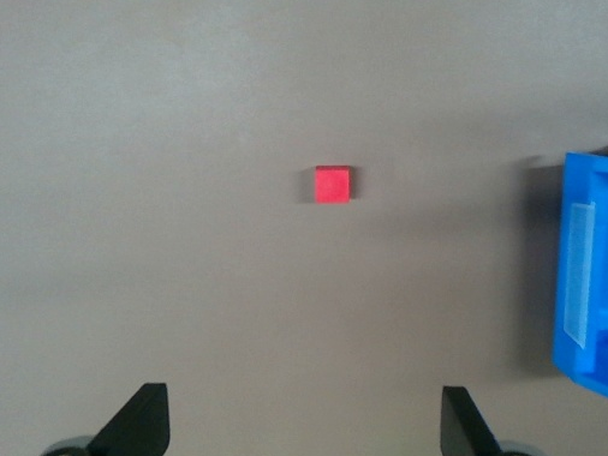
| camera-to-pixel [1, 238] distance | 55 cm |
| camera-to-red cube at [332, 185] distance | 49 cm |
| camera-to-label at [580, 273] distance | 45 cm |
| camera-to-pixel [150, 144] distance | 51 cm |
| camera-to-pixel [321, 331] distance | 55 cm |
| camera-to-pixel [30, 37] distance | 49 cm |
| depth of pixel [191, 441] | 60 cm |
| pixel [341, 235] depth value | 52 cm |
